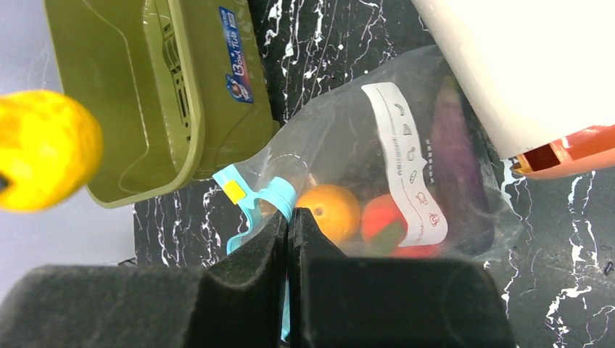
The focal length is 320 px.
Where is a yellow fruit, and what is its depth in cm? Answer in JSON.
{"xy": [50, 130], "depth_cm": 16.7}
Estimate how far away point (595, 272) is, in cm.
28.7
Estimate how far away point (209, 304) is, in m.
0.042
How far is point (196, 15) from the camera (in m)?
0.331
